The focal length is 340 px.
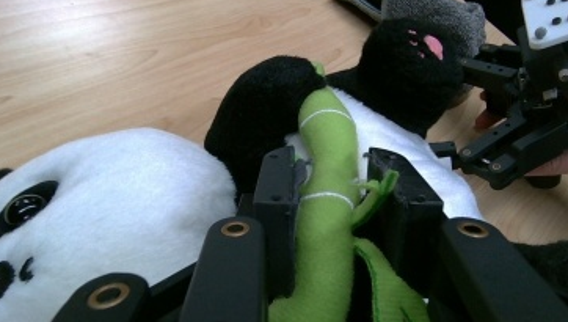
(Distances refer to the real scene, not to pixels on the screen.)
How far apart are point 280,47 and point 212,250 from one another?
0.266 metres

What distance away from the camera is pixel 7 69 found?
0.226 m

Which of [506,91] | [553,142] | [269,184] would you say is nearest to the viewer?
[269,184]

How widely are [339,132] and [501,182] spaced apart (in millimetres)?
158

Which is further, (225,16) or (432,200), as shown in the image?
(225,16)

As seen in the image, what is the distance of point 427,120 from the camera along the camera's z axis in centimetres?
16.3

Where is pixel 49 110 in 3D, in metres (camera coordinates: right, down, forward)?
(-0.147, -0.032, 0.219)

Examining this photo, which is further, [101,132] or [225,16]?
[225,16]

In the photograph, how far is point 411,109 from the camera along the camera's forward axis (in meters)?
0.159

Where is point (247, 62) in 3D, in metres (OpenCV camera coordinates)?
(-0.030, -0.081, 0.284)

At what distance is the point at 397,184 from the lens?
86mm

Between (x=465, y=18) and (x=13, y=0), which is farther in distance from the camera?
(x=465, y=18)

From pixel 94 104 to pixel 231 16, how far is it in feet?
0.475

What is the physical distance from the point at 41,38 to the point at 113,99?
72 millimetres

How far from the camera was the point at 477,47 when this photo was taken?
313 millimetres

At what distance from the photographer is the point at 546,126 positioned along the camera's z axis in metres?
0.207

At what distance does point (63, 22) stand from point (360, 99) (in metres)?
0.232

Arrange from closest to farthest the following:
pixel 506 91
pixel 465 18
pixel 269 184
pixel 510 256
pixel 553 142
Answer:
pixel 510 256
pixel 269 184
pixel 553 142
pixel 506 91
pixel 465 18

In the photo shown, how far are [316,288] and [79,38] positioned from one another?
26.3 centimetres

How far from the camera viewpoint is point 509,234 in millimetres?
259

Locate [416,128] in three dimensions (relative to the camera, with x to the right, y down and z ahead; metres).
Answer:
(0.065, -0.016, 0.164)

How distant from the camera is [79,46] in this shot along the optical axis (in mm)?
250

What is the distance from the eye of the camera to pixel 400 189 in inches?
3.29
